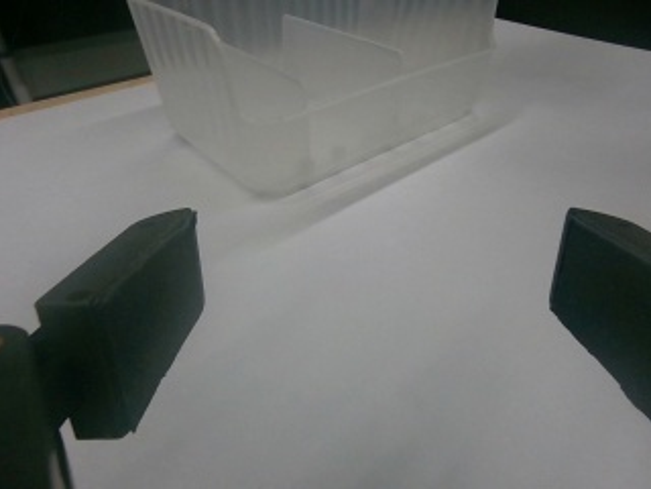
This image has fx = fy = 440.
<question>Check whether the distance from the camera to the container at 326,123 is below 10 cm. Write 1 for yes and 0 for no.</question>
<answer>0</answer>
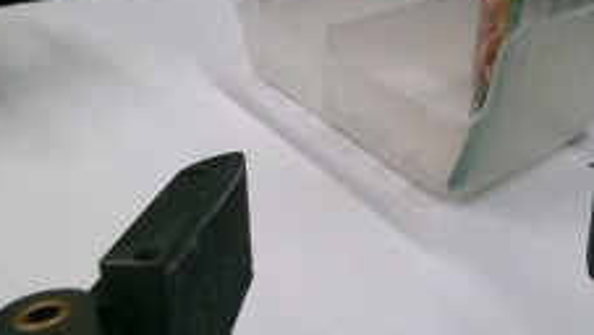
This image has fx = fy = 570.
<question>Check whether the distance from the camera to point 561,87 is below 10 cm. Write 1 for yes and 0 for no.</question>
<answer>0</answer>
